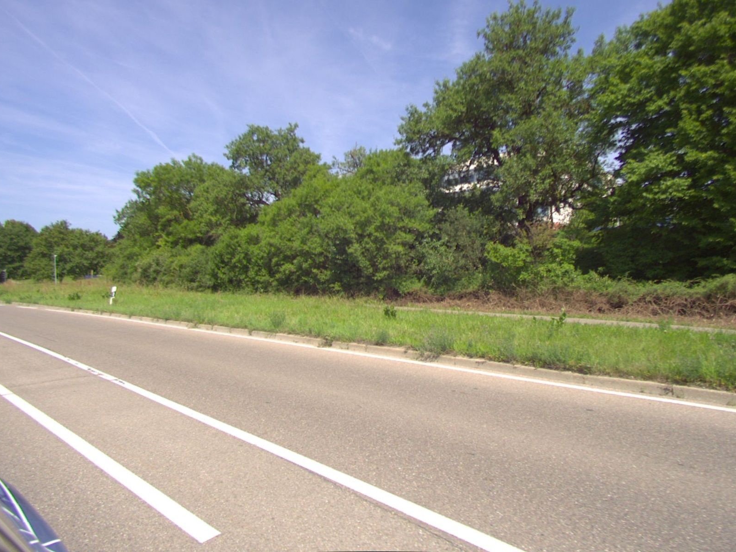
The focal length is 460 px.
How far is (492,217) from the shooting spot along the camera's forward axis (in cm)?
1945

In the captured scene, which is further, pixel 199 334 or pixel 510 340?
pixel 199 334

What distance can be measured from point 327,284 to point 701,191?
536 inches

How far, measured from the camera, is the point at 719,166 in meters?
10.8

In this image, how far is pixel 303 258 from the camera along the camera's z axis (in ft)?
72.8

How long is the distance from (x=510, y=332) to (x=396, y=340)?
2.08m

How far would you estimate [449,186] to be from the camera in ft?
66.3

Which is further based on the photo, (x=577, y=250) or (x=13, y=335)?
(x=577, y=250)

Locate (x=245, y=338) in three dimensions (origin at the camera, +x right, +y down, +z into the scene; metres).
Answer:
(-2.97, 1.48, 11.22)

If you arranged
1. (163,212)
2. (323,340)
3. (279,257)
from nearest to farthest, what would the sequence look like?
(323,340), (279,257), (163,212)

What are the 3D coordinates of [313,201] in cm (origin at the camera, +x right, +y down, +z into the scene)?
(-257, -342, 2173)

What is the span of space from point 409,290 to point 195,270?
58.6ft

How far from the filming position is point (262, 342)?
10.6 meters

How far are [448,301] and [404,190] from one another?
4.51 m

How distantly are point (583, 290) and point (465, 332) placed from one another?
6116 millimetres

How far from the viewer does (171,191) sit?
1588 inches

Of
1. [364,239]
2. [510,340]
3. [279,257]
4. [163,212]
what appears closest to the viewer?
[510,340]

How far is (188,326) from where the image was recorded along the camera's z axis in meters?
13.9

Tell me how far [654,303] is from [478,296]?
18.9 ft

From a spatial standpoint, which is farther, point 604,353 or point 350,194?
point 350,194

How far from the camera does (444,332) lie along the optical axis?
29.2 ft

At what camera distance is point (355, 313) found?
1248 cm

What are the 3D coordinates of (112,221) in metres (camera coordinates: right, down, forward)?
(-23.83, -4.99, 43.25)
